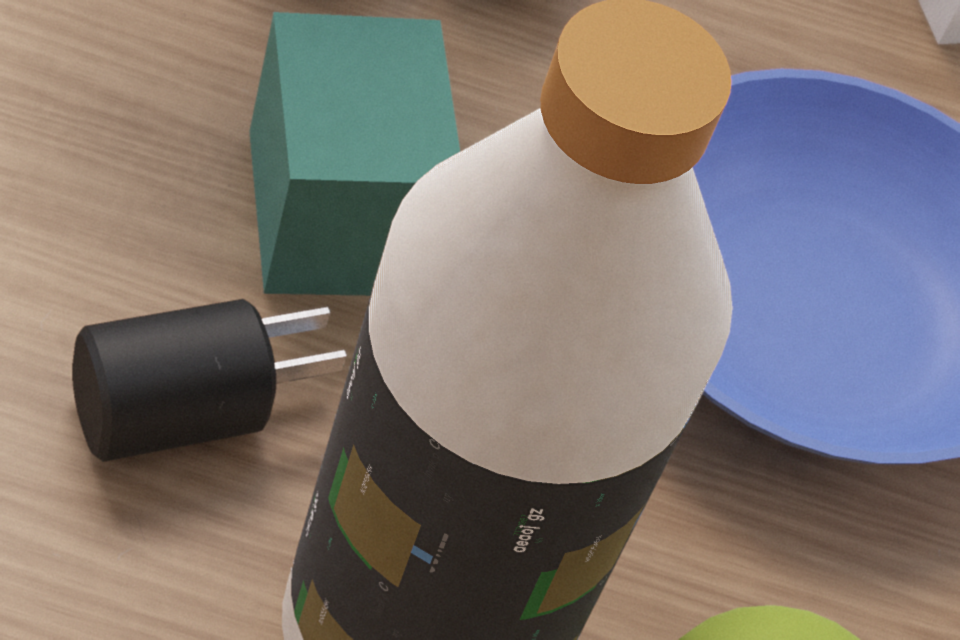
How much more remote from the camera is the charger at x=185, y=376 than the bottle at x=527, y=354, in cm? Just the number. 12.4
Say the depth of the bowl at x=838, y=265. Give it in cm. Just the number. 64.5
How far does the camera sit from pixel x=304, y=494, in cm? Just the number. 57.4
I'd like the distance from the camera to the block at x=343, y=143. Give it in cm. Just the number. 57.8
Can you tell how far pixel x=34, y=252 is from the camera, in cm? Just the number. 59.9
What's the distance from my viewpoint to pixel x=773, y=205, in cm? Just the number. 65.2
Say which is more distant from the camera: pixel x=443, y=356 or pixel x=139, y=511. pixel x=139, y=511
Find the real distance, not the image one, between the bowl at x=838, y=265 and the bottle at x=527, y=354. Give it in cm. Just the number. 23.7
